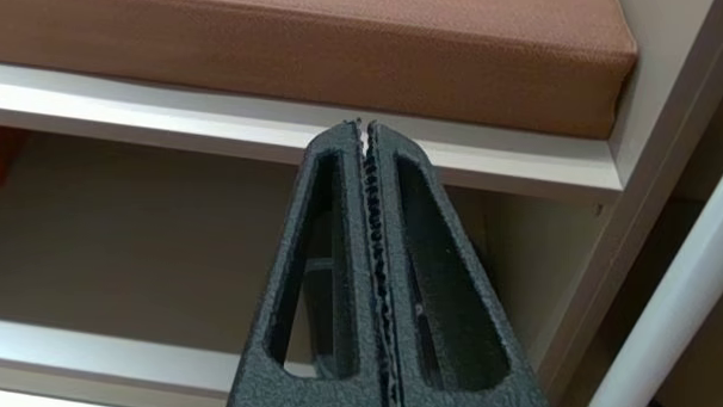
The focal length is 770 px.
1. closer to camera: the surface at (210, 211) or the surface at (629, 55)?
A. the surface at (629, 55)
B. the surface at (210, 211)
A.
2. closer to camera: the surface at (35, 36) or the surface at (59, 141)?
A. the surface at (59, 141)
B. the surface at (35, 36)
B.
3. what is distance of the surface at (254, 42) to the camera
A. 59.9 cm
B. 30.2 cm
A.
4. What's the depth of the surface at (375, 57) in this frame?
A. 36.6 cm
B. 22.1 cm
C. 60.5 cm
C.
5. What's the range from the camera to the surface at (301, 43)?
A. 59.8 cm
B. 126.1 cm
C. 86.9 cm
A.
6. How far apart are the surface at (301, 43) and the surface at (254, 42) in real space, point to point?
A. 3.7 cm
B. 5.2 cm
A.
